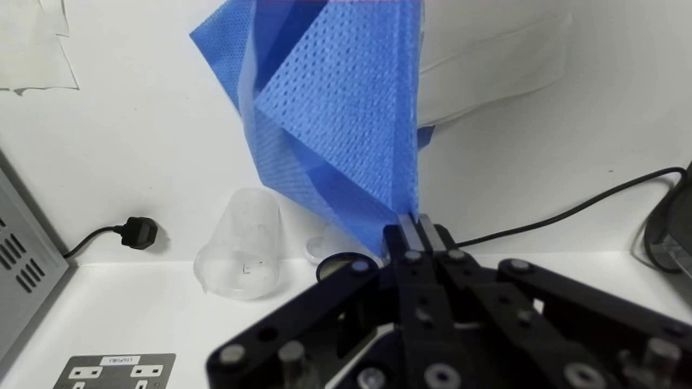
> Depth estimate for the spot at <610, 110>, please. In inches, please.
The spot at <610, 110> sits about 18.2 inches away.
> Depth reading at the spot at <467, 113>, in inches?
It's about 18.2 inches away.
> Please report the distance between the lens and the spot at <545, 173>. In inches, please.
Its depth is about 20.6 inches.
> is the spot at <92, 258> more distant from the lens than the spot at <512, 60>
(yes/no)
yes
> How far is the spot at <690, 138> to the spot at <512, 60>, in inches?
About 11.3 inches apart.
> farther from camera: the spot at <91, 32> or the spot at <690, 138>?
The spot at <690, 138> is deeper.
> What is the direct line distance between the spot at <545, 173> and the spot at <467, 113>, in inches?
It's about 6.3 inches.
